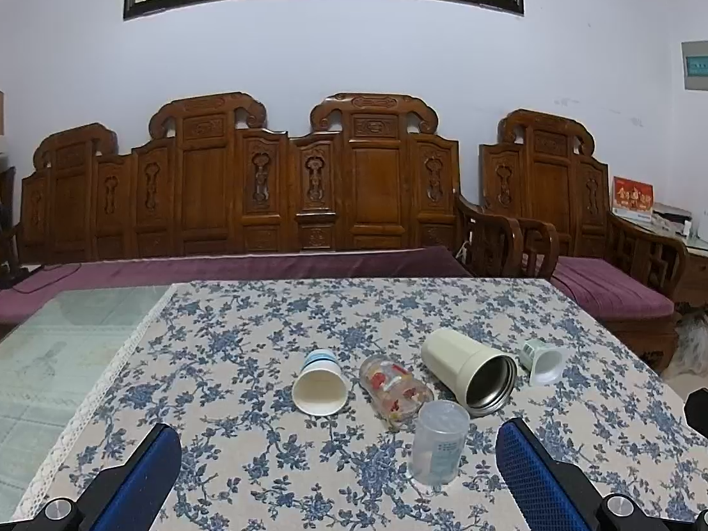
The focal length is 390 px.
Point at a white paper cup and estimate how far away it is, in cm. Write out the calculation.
Position in the image: (320, 388)
Edge pixels: (299, 372), (347, 397)
Size in pixels = √((347 - 299)² + (397 - 372)²) = 54 px
True size ≈ 7.1 cm
Depth = focal length · true size / size in pixels = 390 · 7.1 / 54 = 51.3 cm
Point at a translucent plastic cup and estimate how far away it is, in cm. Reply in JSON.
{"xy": [441, 443], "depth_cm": 36.8}
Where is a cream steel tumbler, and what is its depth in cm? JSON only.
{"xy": [469, 367], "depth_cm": 47.7}
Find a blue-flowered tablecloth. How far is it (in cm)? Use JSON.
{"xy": [341, 519], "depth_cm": 35.7}
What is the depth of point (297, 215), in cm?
153.9
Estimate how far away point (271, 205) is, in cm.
152.9
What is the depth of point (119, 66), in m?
1.319
